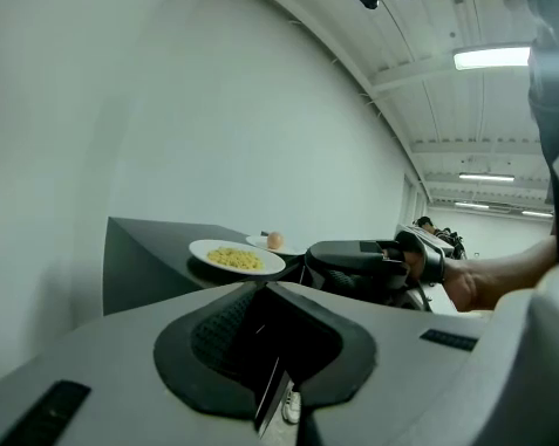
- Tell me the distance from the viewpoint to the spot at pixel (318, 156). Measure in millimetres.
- Roughly 1356 millimetres
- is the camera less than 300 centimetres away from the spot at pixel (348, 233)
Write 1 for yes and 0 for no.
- 1
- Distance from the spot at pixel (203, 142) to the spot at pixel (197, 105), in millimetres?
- Roughly 197 millimetres
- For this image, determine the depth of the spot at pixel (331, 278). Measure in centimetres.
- Roughly 19.3 centimetres
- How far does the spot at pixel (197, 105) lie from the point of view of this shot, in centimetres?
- Roughly 71.3 centimetres
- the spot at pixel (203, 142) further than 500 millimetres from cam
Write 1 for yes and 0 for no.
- 1
